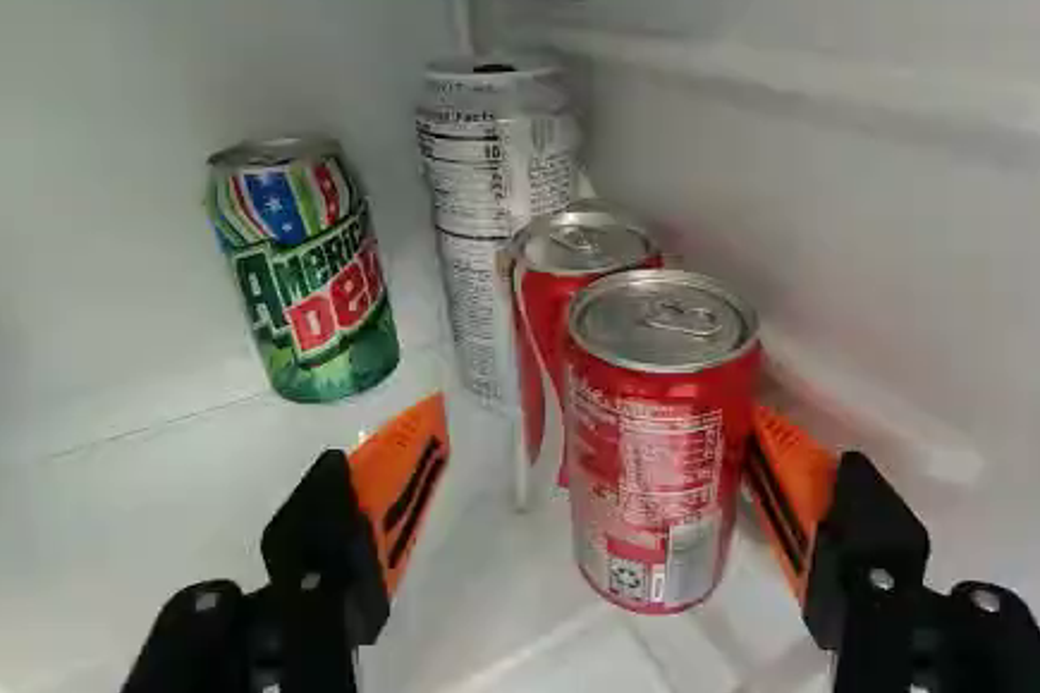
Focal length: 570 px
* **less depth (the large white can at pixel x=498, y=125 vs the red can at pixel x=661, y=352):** red can
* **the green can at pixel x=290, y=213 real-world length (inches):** 4.9
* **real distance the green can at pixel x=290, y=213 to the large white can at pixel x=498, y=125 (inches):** 3.9
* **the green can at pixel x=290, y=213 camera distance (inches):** 9.3
